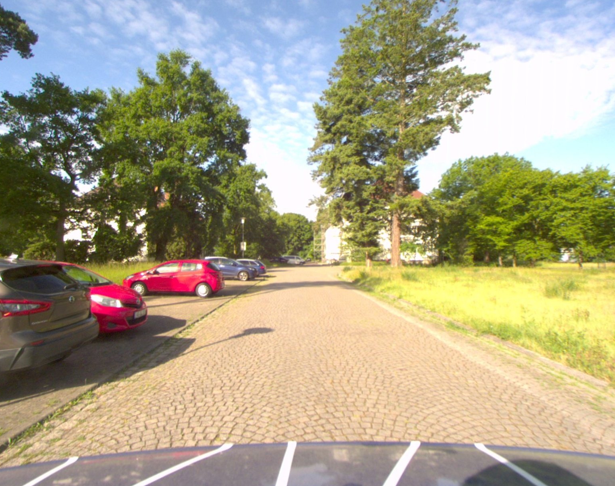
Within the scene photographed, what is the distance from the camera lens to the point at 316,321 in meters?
9.22

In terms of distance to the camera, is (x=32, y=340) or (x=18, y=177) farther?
(x=18, y=177)

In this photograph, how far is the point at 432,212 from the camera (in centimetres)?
3181

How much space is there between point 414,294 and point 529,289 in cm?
675

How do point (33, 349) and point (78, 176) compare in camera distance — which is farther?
point (78, 176)

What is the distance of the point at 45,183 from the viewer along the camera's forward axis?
26.6 metres

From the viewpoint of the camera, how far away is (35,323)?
396 centimetres

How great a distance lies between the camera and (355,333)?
773 cm

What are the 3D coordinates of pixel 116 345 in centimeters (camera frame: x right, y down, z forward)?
(-368, 198, 679)

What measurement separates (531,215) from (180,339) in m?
38.8

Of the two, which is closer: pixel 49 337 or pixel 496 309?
pixel 49 337

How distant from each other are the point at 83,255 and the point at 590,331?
148 ft

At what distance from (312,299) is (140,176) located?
124ft

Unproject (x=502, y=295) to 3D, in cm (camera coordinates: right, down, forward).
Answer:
(703, 193, 1342)

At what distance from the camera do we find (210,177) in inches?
1829

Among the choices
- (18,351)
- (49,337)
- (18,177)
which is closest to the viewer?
(18,351)

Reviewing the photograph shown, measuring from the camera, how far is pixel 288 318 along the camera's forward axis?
976 cm

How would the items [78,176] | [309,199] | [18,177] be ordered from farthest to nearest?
[309,199]
[78,176]
[18,177]

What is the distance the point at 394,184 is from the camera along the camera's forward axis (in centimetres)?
3948

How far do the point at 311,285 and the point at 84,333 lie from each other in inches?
626

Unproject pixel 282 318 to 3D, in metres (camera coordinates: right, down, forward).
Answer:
(-0.69, 2.04, 9.67)

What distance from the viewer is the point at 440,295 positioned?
13.6 m

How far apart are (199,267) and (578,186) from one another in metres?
40.3
